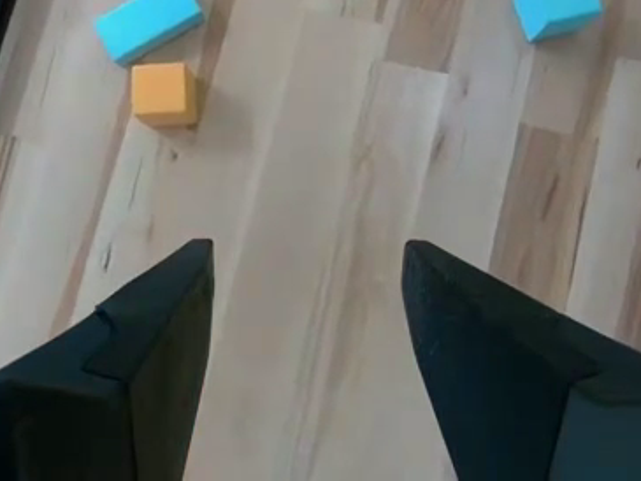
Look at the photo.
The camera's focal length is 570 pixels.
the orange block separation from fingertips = 22.6 cm
